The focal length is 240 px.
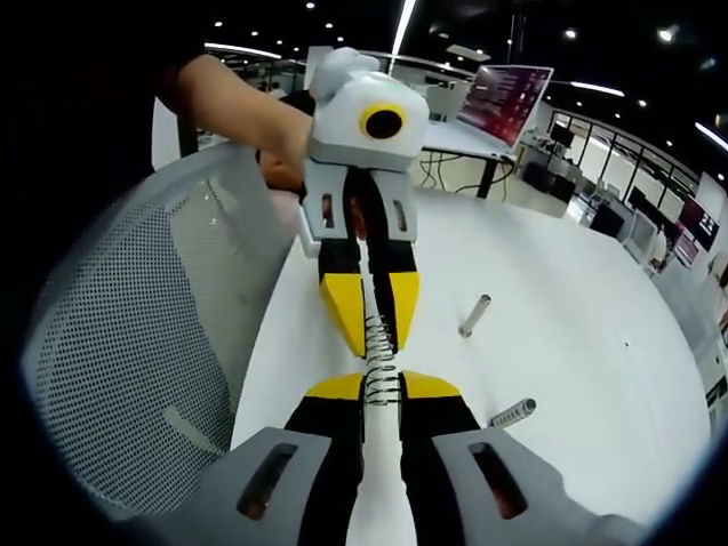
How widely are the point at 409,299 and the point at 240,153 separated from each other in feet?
0.911

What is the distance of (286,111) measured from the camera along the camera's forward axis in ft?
0.696

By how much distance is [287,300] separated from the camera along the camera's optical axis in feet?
0.871

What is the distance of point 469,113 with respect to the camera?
551 millimetres

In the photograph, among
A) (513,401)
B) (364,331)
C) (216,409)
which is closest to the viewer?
(364,331)

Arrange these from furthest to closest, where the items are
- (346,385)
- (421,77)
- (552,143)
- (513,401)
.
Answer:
(421,77), (552,143), (513,401), (346,385)

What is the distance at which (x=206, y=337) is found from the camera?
0.620ft

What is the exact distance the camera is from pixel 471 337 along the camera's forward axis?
0.251m

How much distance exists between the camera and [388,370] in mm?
121

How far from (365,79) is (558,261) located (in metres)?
0.529

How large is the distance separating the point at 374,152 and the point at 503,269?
0.317 meters

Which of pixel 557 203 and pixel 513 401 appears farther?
pixel 557 203

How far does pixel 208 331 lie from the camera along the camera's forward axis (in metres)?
0.194

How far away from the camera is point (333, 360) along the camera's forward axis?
21.9cm

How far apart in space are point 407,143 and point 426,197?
1.393ft

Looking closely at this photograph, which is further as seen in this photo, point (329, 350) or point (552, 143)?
point (552, 143)

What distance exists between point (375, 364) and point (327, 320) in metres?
0.138

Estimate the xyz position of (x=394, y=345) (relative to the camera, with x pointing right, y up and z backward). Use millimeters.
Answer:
(17, -41, -131)

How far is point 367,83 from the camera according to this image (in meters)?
0.109

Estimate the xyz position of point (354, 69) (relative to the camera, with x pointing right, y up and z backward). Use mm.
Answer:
(-8, 131, -114)

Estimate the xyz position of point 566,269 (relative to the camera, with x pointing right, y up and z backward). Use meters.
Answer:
(0.435, 0.006, -0.388)

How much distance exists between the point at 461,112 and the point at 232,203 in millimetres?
710

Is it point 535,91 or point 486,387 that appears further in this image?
point 535,91
